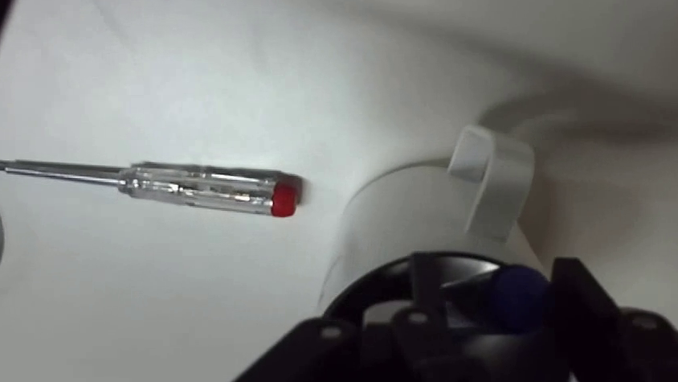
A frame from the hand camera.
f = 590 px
How far is the white mug seen at (404, 211) away from the blue marker seen at (518, 301)?
The distance is about 5.9 cm.
Which lies at the greater depth: the blue marker seen at (518, 301) or point (250, 202)?
That would be point (250, 202).
Please report the distance between the lens and point (586, 173).
Maybe 25.2 cm.
Estimate how far from the lens the white mug seen at (404, 211) is.
Roughly 20.6 cm.
point (111, 261) vs point (532, 50), which is further away
Point (111, 261) is further away.
